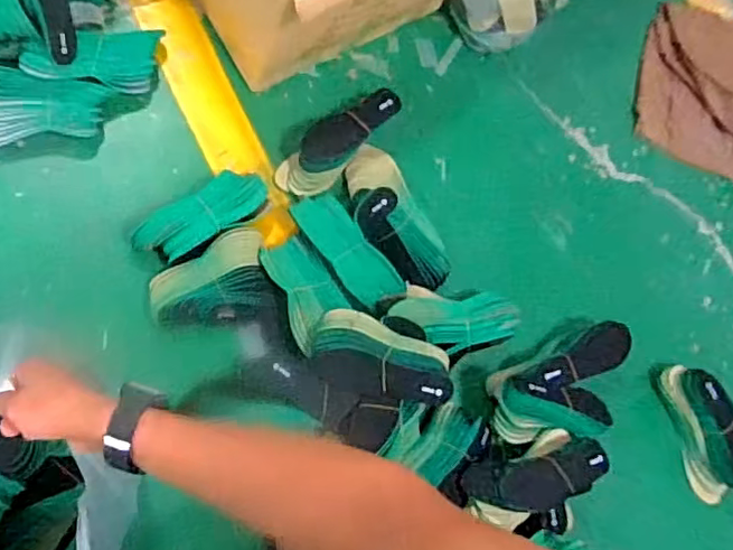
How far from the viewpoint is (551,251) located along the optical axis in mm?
1694

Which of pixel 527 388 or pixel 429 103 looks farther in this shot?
pixel 429 103

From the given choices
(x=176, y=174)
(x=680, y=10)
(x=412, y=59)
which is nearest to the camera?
(x=176, y=174)

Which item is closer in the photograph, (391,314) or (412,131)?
(391,314)

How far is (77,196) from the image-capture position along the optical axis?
1.273 m

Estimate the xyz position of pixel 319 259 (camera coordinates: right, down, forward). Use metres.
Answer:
(-0.106, -0.032, 1.364)

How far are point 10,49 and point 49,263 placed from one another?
0.450m

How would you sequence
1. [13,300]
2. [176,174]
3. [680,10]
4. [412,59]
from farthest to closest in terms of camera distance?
[680,10] → [412,59] → [176,174] → [13,300]

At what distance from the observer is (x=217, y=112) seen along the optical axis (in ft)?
4.748

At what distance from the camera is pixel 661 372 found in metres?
1.593

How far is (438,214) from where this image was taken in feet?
5.745

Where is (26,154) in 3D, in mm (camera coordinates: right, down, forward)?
(-717, -258, 1257)

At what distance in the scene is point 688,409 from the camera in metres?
1.571

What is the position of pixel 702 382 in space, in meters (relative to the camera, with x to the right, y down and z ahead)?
(0.714, 0.240, 1.560)

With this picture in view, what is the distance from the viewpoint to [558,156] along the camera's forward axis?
69.03 inches

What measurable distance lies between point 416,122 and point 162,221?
775 mm

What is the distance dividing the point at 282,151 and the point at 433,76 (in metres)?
0.506

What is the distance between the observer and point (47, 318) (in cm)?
120.3

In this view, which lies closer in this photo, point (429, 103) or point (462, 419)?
point (462, 419)

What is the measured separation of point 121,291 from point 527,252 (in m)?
1.007

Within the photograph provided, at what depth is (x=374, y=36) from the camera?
60.65 inches

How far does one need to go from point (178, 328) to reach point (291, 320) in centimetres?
23.2

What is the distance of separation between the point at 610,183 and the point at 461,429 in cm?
75.5
